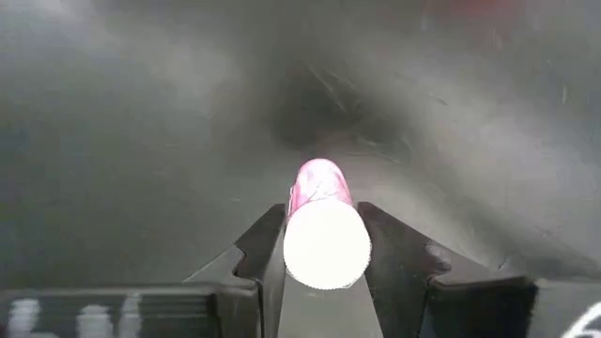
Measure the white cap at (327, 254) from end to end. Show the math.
True size ≈ 2.5 cm
Opposite edges: (327, 200), (327, 288)
Size in the image = 288 − 200 = 88 px
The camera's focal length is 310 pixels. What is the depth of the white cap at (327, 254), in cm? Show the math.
Depth = focal length × true size / size in the image = 310 × 2.5 / 88 = 8.8 cm
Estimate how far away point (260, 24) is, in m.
0.167
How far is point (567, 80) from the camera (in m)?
0.158
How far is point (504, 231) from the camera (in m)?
0.184
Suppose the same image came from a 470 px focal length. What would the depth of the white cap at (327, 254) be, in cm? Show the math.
Depth = focal length × true size / size in the image = 470 × 2.5 / 88 = 13.4 cm
